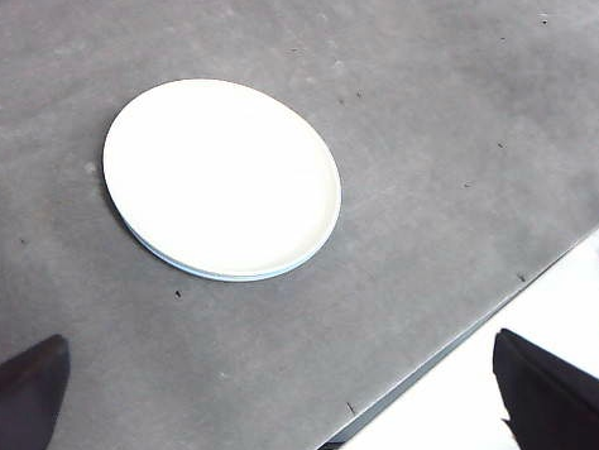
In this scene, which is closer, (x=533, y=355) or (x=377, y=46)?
(x=533, y=355)

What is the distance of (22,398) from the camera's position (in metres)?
0.103

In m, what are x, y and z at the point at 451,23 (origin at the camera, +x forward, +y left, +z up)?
(0.718, -0.190, 0.252)

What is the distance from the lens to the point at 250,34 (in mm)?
614

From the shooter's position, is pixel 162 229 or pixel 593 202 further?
pixel 593 202

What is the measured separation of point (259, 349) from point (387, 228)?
171 millimetres

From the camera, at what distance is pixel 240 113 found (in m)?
0.539

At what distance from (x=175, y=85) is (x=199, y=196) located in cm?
11.8

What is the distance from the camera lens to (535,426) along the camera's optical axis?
106 millimetres

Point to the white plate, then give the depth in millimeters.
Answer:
(220, 178), 503 millimeters

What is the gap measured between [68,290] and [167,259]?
0.076 m

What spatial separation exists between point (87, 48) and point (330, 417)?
0.403 meters

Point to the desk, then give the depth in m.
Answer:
(437, 95), 0.645 m

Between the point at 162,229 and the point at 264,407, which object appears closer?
the point at 264,407

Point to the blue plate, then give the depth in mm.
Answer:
[185, 267], 453 mm

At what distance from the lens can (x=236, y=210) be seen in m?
0.492

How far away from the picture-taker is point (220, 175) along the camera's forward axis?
0.505 m

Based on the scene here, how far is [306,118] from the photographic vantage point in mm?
575

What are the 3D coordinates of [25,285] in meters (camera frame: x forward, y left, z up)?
(0.419, 0.201, -0.044)

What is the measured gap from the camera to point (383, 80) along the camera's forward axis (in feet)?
2.076
